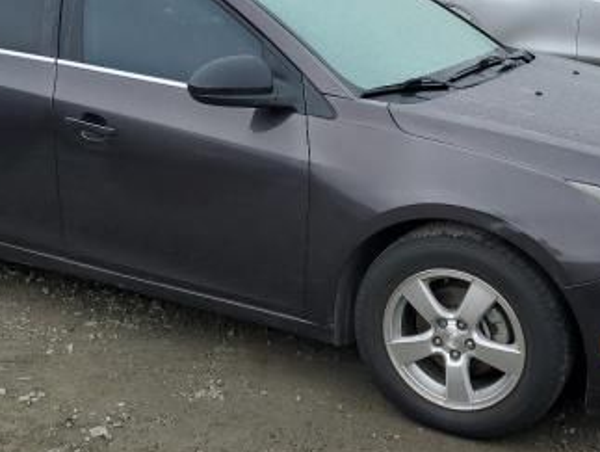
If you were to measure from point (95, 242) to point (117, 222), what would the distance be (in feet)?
0.53

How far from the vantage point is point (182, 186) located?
366 centimetres

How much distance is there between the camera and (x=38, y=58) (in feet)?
13.2

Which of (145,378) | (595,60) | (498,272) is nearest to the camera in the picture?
(498,272)

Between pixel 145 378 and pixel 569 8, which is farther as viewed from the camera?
pixel 569 8

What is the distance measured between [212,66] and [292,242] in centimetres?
67

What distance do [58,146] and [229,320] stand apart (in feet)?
3.33

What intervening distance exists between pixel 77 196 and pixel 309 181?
1.05 m

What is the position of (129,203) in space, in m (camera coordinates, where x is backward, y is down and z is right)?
(-3.81, -0.09, -0.65)

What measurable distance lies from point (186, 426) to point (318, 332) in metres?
0.56

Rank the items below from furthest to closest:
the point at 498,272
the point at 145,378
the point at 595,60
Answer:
the point at 595,60 → the point at 145,378 → the point at 498,272

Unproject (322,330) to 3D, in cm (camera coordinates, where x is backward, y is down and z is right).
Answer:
(-355, 37, 8)

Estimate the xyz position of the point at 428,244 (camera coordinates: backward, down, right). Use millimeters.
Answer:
(-3224, 60, 413)

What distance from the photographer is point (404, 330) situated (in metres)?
3.41

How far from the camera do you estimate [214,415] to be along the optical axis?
3.52 meters

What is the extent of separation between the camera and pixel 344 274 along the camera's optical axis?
11.2 ft

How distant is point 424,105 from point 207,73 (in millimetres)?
758

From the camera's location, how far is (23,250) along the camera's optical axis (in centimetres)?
421

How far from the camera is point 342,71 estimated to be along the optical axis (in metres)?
3.54

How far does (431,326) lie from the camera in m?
3.31

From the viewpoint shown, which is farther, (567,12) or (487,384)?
(567,12)

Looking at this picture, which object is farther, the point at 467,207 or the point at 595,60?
the point at 595,60

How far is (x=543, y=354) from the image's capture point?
10.2 ft
